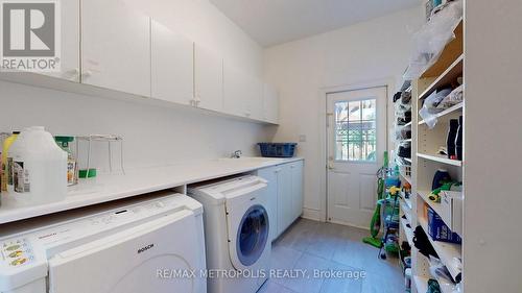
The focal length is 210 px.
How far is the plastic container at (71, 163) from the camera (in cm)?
106.8
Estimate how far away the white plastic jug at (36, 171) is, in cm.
72.6
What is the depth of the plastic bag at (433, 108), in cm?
104.7
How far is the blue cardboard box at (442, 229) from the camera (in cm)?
101.7
